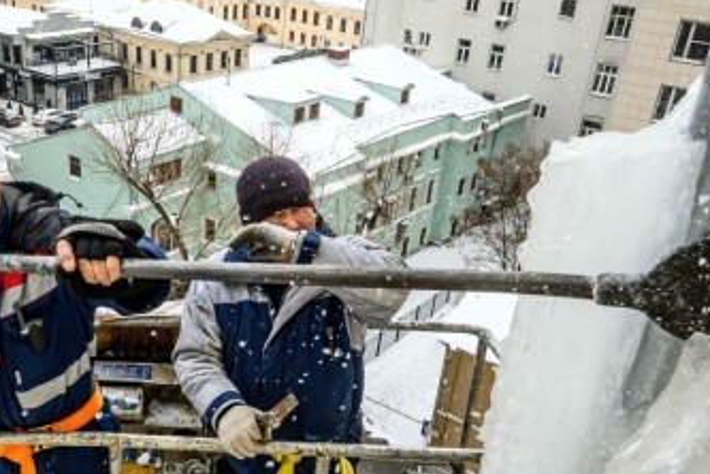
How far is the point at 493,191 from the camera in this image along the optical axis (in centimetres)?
2861

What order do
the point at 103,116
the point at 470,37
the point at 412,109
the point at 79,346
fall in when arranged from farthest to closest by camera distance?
1. the point at 470,37
2. the point at 412,109
3. the point at 103,116
4. the point at 79,346

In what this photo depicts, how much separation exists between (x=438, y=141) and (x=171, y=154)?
32.2 feet

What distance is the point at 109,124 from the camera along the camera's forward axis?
21400mm

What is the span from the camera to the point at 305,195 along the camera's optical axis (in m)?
3.41

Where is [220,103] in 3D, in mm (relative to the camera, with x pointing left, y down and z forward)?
(3826, -3733, 22952)

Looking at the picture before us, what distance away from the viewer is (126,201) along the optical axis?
22030mm

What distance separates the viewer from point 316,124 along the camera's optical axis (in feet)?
79.9

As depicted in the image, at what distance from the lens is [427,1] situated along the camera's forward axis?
33747 mm

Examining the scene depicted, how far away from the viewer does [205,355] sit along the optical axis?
3.36 meters

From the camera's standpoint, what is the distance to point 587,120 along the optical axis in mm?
30991

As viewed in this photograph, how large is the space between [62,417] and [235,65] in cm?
3988

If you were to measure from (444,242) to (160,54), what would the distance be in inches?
793

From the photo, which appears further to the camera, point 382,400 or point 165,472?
point 382,400

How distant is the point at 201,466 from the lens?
4.10 metres

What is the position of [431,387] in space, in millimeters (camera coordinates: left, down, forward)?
(-1637, 3291, 17799)

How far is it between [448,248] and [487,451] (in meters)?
26.7

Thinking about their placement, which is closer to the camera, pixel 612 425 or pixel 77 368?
pixel 612 425

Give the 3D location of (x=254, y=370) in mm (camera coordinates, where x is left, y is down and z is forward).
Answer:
(425, 561, 3359)

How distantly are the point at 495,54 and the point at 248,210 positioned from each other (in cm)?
3058

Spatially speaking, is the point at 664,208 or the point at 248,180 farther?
the point at 248,180

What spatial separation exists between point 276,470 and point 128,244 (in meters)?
1.43

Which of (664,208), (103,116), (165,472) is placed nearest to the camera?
(664,208)
